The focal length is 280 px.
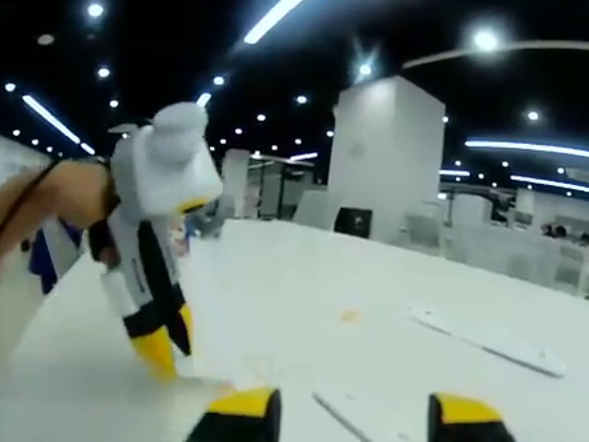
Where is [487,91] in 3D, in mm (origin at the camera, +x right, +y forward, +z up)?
(2273, 2637, 1761)

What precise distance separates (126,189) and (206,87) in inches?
160.68

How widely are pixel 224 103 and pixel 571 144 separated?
5.638 metres

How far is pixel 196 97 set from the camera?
382.7cm

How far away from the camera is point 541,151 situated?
3251 millimetres

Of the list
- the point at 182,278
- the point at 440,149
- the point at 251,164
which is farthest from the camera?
the point at 251,164

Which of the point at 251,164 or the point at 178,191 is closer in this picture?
the point at 178,191

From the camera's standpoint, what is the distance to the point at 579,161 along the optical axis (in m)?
2.847

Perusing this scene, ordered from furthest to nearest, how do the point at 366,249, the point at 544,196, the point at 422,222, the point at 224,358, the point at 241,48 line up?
the point at 544,196, the point at 241,48, the point at 422,222, the point at 366,249, the point at 224,358

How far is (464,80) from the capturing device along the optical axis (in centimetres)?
261.9

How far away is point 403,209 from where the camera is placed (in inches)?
110.15

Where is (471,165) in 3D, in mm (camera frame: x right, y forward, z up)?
(3186, 4377, 1141)

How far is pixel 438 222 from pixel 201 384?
7.102 feet

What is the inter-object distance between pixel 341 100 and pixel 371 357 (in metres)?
3.633

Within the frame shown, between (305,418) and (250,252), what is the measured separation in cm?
61.3

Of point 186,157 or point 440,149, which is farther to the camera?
point 440,149

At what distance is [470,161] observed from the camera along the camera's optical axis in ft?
14.354

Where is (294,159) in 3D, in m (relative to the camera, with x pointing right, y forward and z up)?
(-0.025, 5.193, 1.162)

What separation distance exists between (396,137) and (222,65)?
2287 millimetres

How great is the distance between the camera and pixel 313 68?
3.123 metres

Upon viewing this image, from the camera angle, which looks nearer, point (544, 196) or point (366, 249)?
point (366, 249)

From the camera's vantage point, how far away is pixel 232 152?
556.0 cm

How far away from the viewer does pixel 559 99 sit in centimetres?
204.1
